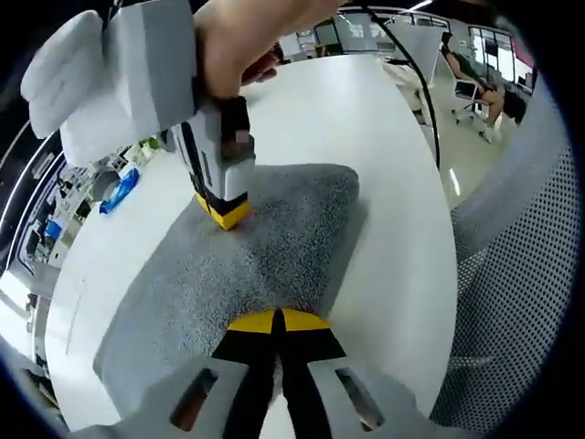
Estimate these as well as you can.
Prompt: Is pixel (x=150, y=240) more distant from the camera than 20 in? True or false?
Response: False.

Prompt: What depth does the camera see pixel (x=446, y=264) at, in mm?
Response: 104 mm.

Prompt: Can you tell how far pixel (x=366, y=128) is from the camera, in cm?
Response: 23.3 cm.

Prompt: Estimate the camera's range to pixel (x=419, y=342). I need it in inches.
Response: 3.3 in.

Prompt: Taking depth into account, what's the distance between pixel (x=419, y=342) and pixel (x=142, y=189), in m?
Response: 0.545 m.

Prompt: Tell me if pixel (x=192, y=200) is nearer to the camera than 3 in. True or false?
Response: False.

